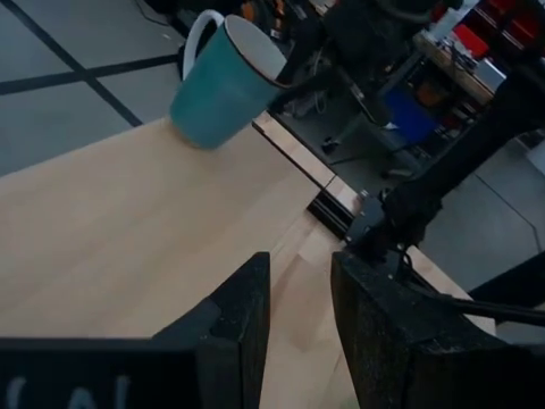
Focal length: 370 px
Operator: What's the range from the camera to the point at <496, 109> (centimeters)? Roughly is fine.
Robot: 52
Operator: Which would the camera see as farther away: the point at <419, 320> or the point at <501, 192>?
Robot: point at <501, 192>
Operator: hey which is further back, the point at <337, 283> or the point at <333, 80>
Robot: point at <333, 80>
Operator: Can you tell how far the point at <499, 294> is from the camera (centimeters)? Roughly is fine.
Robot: 126
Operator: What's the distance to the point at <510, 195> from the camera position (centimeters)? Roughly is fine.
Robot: 413
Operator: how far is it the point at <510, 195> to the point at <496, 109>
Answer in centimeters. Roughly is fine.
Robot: 431
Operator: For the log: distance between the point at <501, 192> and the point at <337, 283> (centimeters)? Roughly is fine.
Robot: 469
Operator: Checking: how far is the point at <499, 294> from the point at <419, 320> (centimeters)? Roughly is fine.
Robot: 144
